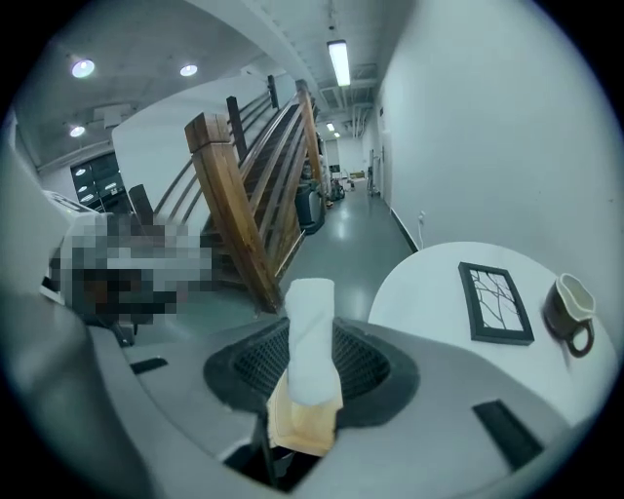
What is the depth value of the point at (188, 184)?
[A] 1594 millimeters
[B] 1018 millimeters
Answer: [A] 1594 millimeters
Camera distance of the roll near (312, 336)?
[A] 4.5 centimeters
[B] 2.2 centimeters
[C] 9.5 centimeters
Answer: [C] 9.5 centimeters
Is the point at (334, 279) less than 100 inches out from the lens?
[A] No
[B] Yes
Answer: [B] Yes
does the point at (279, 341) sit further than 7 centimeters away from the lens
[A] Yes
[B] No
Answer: [A] Yes
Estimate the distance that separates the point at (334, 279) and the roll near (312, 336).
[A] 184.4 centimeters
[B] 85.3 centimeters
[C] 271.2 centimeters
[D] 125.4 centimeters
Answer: [D] 125.4 centimeters
